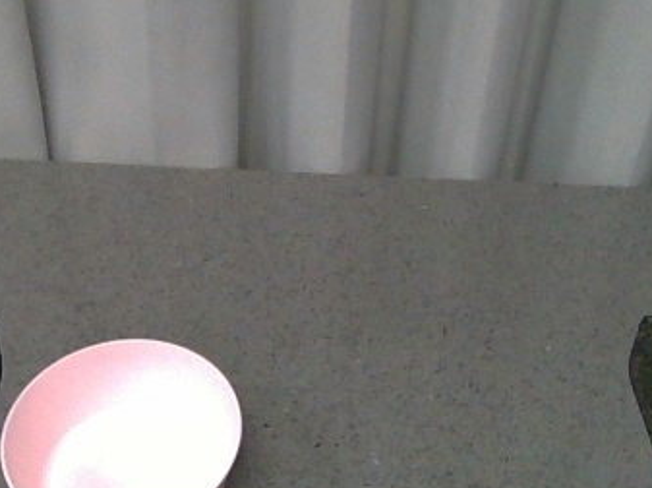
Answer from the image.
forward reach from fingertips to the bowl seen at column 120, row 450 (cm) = 22
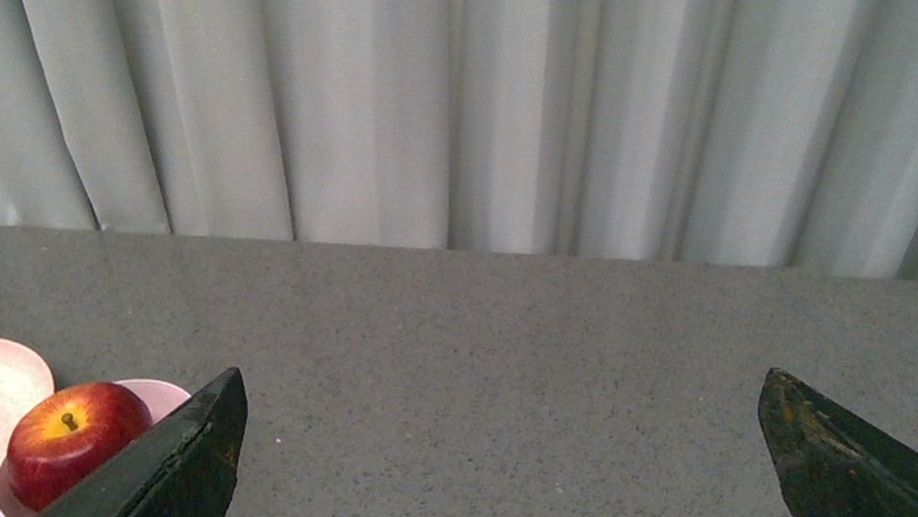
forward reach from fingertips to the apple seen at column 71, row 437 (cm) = 17
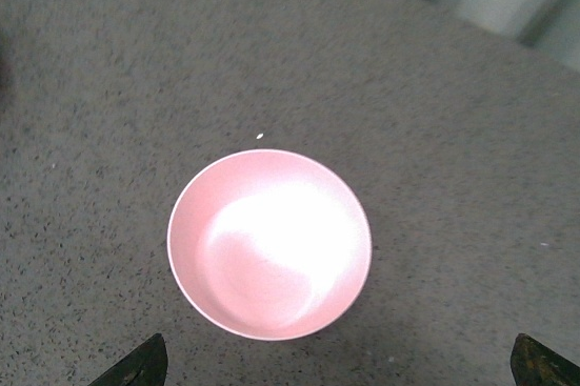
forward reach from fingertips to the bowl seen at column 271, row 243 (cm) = 18
